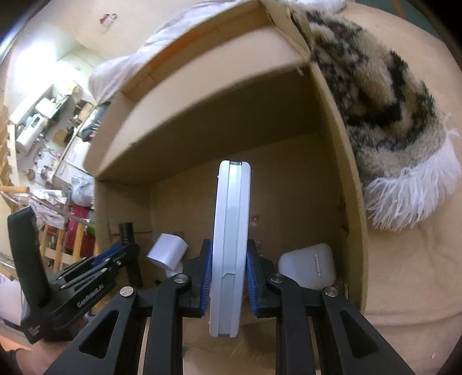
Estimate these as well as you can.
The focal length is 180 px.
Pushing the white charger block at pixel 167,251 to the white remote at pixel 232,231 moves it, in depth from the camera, closer
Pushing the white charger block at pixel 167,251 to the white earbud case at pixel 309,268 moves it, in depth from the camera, closer
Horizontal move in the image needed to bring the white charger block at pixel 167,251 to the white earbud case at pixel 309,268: right.
